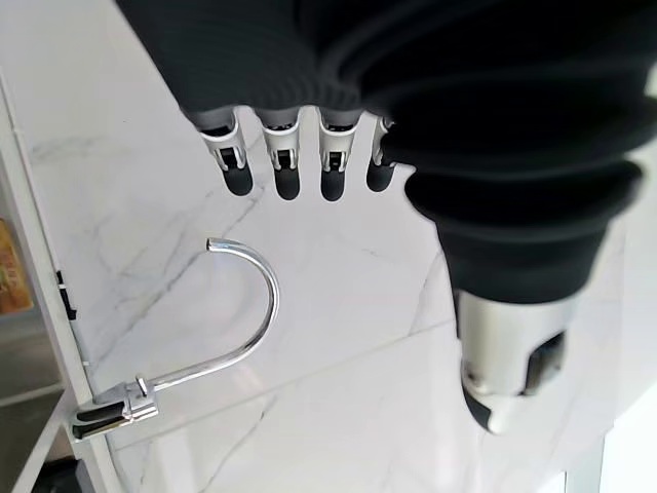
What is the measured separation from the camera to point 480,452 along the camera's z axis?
971 millimetres

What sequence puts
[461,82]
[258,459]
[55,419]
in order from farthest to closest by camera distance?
1. [258,459]
2. [55,419]
3. [461,82]

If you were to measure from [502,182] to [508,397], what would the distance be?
0.12 metres

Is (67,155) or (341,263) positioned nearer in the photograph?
(67,155)

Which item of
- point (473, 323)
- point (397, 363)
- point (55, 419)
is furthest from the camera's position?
point (397, 363)

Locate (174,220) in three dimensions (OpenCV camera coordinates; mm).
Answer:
(-271, -80, 539)

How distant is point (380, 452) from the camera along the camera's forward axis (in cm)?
78.6

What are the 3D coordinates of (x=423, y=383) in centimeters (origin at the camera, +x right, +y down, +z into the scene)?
(23.5, 30.6, 83.8)

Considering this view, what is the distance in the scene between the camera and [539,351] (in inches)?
6.06

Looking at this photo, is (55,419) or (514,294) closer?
(514,294)

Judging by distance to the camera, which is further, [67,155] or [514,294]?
[67,155]

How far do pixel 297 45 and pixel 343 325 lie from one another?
0.66 meters

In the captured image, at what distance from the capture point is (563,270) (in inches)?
5.06

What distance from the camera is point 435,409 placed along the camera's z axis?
86.8cm

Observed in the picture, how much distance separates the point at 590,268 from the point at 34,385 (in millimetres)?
569

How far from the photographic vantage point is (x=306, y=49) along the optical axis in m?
0.07

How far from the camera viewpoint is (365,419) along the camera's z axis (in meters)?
0.76

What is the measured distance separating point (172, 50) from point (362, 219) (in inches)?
25.19

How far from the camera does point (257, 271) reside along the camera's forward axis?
60.9 cm

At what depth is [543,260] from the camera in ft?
0.42

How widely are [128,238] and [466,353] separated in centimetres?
53.2

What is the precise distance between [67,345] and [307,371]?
41.0 cm

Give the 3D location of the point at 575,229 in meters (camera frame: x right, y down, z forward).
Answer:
(0.087, -0.014, 0.115)
